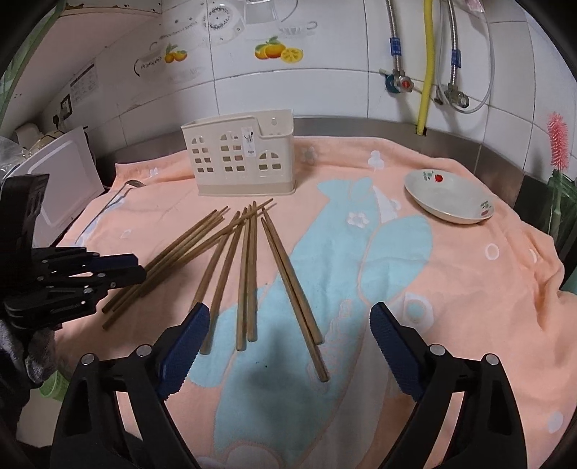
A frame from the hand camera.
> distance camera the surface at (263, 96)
Somewhere near 40 centimeters.
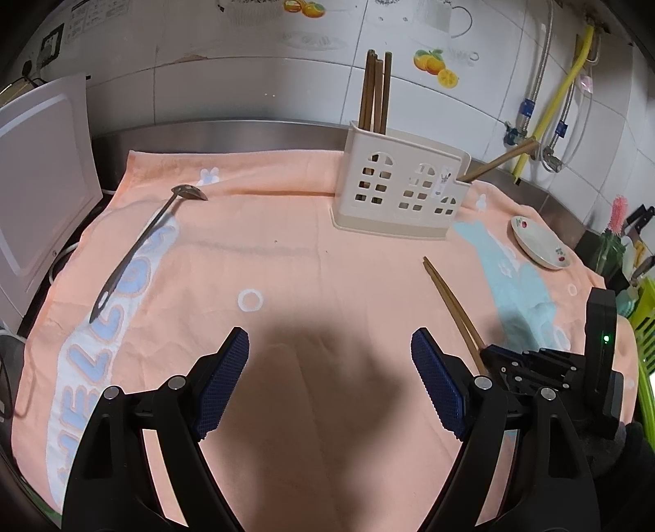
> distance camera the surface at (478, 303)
Somewhere near 29 centimeters.
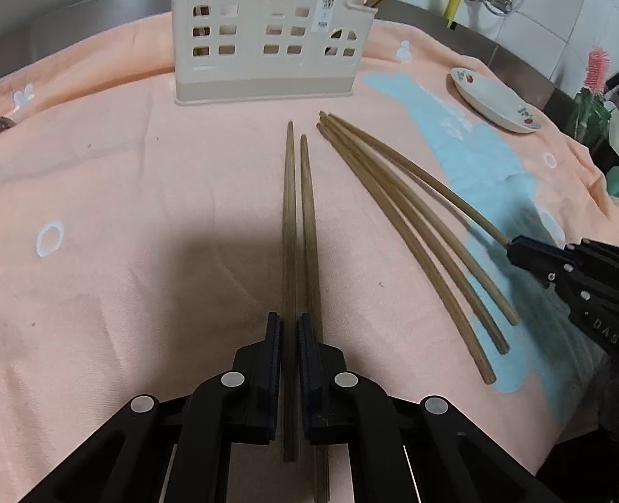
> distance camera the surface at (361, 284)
Somewhere near 16 centimeters.
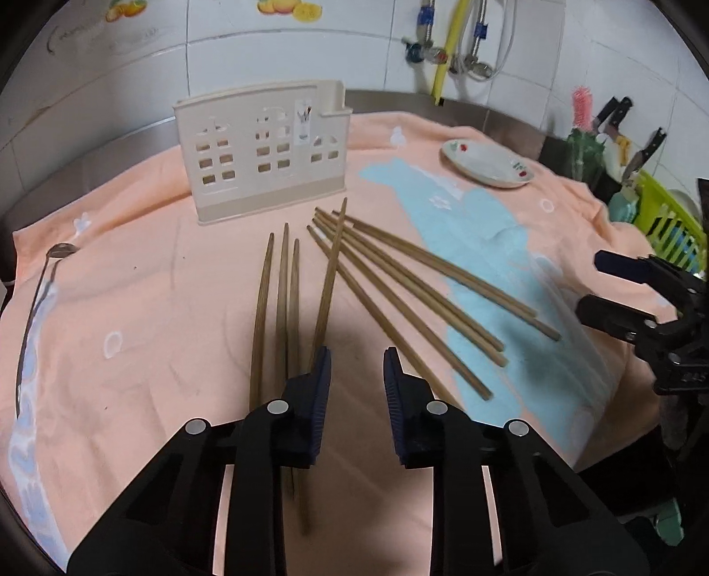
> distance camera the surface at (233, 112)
Somewhere near 20 centimeters.
